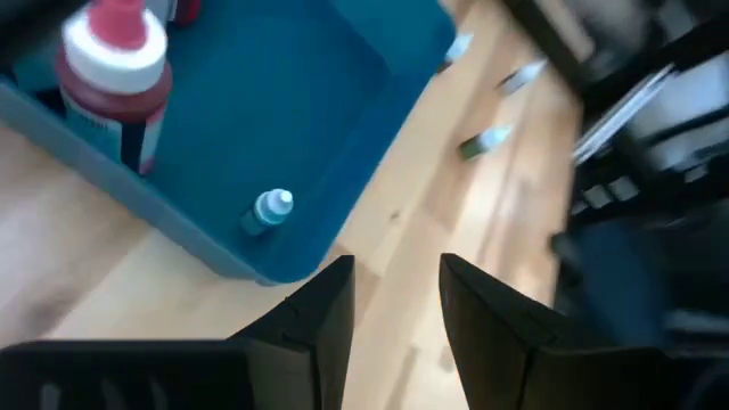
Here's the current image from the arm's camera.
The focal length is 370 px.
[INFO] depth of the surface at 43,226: 168 millimetres
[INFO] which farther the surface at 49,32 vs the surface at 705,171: the surface at 705,171
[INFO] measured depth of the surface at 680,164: 620 millimetres
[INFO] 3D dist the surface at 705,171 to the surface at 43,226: 822 millimetres
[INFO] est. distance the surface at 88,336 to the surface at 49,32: 157 millimetres
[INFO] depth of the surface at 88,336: 166 millimetres
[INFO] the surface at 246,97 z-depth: 246 millimetres
